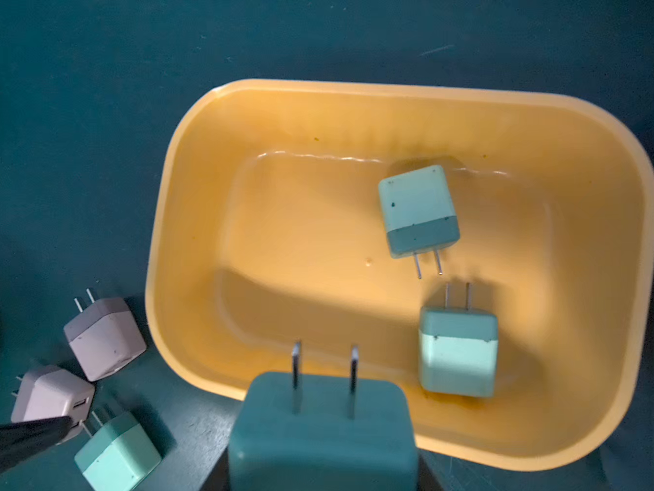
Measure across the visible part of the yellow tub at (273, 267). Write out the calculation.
Actual size: about 24.7 cm
Edges: (154, 227), (648, 298)
Apparent size = sqrt((648 - 154)^2 + (298 - 227)^2) = 499 px
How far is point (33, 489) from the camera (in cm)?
27.9
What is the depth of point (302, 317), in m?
0.23
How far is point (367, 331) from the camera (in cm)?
22.5
